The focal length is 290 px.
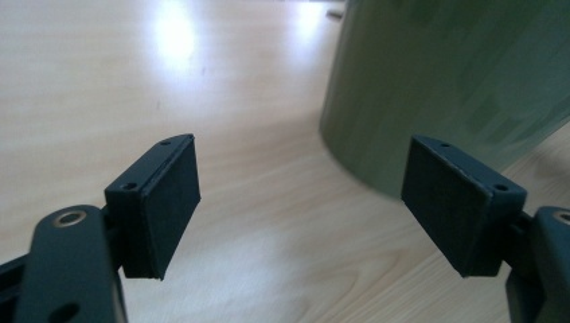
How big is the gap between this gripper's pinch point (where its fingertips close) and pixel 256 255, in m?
0.10

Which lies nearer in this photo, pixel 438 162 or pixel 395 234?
pixel 438 162

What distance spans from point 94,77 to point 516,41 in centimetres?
33.2

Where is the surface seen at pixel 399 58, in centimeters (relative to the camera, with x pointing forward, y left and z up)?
(17.4, -6.9, 6.2)

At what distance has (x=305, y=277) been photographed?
18.3 centimetres

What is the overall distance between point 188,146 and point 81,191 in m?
0.15

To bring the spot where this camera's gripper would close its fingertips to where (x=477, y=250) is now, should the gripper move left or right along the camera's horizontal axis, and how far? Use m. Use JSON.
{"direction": "right", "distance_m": 0.045}

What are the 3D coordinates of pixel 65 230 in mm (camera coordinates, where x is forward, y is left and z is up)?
(63, 48, -15)

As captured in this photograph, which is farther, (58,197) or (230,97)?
(230,97)

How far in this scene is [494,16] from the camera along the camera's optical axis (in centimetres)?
13.7

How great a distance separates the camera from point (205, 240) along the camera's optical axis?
187mm

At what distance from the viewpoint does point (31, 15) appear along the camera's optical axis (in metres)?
0.34

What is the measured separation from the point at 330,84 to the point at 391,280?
0.532ft

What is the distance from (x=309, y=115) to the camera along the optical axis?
306mm

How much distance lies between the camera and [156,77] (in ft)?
0.99

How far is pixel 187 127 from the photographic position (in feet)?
0.85

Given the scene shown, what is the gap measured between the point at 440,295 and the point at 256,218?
0.13m

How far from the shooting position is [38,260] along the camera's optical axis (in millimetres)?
55

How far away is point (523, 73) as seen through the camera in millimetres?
150

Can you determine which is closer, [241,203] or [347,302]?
[347,302]

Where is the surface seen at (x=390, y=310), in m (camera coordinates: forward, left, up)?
(0.178, -0.065, -0.091)

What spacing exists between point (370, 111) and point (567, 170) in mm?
286

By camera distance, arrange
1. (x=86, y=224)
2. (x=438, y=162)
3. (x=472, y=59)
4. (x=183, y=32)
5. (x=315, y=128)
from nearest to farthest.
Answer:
(x=86, y=224) → (x=438, y=162) → (x=472, y=59) → (x=315, y=128) → (x=183, y=32)

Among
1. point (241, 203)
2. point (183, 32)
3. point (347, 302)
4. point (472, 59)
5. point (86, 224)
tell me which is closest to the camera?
point (86, 224)

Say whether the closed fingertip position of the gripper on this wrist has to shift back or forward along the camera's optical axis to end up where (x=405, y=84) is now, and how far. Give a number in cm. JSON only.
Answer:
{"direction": "forward", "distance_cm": 7.3}

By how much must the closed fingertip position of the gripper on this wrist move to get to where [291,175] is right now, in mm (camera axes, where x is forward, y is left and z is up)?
(133, 0, -16)

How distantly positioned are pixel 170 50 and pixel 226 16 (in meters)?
0.15
